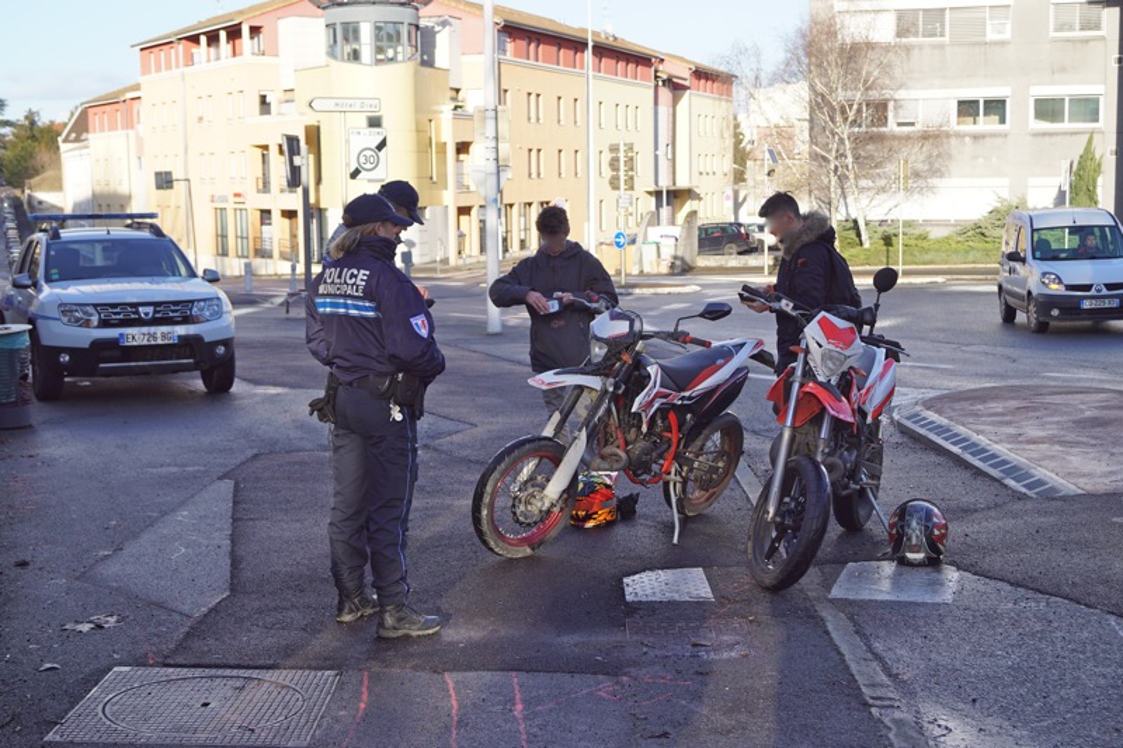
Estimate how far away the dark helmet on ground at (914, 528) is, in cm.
694.1
